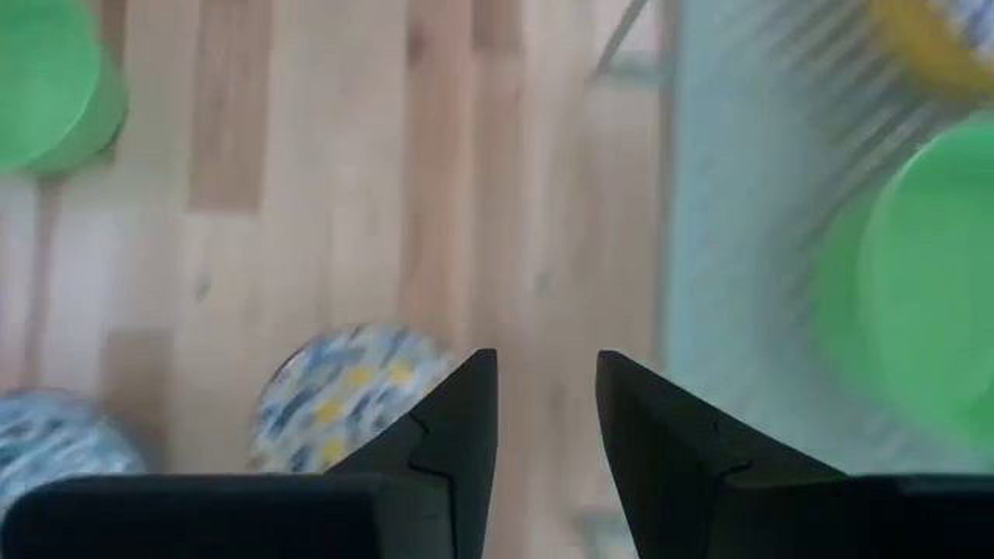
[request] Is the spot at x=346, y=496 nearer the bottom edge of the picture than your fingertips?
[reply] Yes.
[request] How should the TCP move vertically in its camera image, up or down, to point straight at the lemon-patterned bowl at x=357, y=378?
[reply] The answer is down.
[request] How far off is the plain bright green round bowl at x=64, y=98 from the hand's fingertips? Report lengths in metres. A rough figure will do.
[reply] I'd put it at 0.37 m.
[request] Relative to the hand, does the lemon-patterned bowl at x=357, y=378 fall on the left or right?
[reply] Left, as far as I can tell.
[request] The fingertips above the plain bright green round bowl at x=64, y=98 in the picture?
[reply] No.
